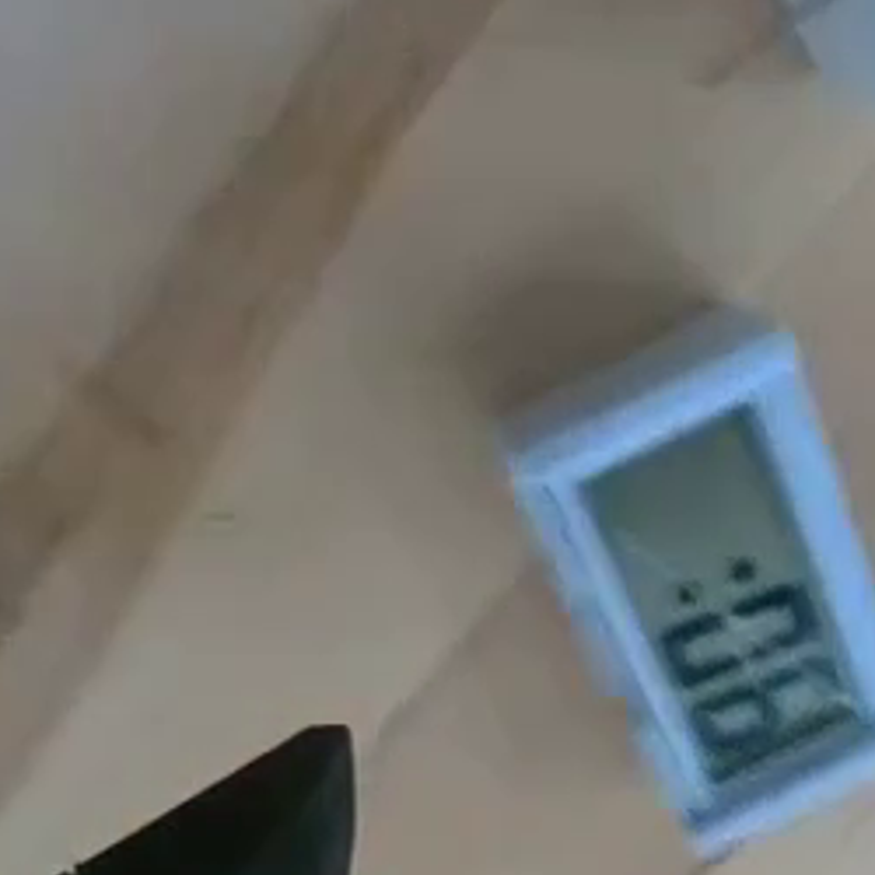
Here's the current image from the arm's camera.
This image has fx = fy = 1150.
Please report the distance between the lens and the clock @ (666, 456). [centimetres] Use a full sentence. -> The camera sees the clock @ (666, 456) at a depth of 13.0 cm.
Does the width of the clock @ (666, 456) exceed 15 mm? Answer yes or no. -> Yes.
